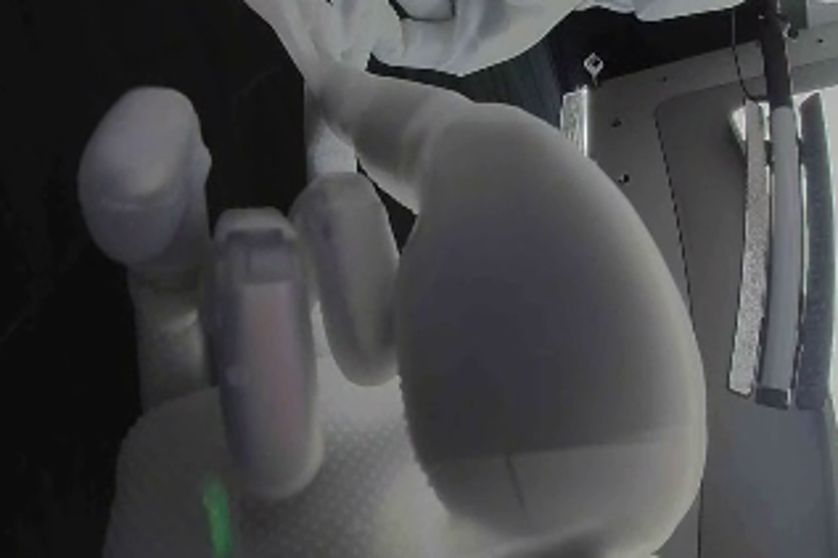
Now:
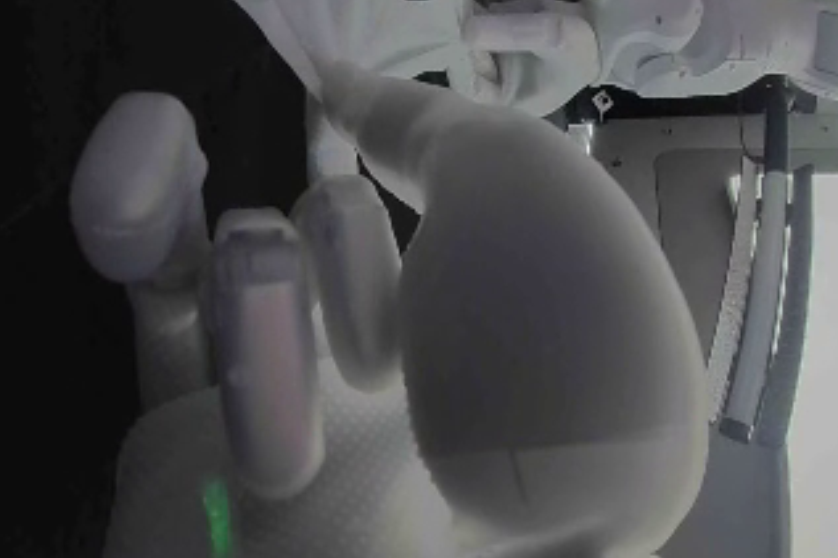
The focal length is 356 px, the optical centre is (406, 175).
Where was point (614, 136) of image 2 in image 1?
[610, 96]
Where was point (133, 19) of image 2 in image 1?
[89, 104]
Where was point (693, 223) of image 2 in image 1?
[702, 167]
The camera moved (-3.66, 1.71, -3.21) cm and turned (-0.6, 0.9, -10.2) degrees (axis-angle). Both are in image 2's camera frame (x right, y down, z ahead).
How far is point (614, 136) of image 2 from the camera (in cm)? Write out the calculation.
In image 1: (610, 96)
Lens distortion: too large to triangulate
Estimated depth ≈ 257.1 cm
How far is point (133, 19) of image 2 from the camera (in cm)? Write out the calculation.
In image 1: (89, 104)
Lens distortion: too large to triangulate
Estimated depth ≈ 38.7 cm
